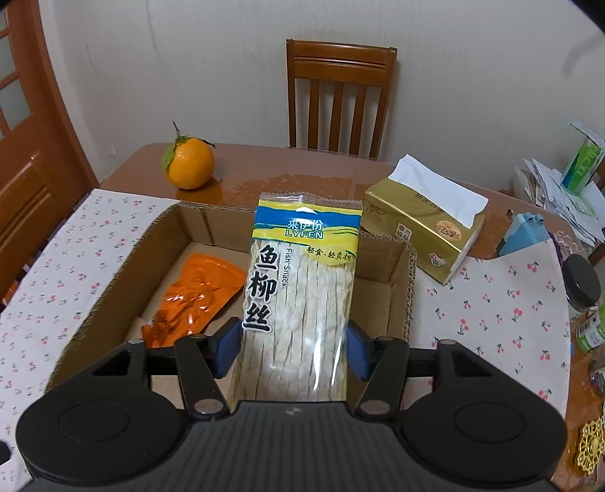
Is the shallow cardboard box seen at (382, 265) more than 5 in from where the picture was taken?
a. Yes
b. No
a. Yes
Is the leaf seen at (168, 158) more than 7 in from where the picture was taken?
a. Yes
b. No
a. Yes
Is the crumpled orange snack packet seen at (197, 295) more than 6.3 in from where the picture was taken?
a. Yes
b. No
a. Yes
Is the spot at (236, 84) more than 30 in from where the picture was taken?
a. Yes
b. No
a. Yes
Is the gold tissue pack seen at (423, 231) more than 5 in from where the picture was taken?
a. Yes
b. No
a. Yes
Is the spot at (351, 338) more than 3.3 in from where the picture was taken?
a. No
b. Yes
b. Yes
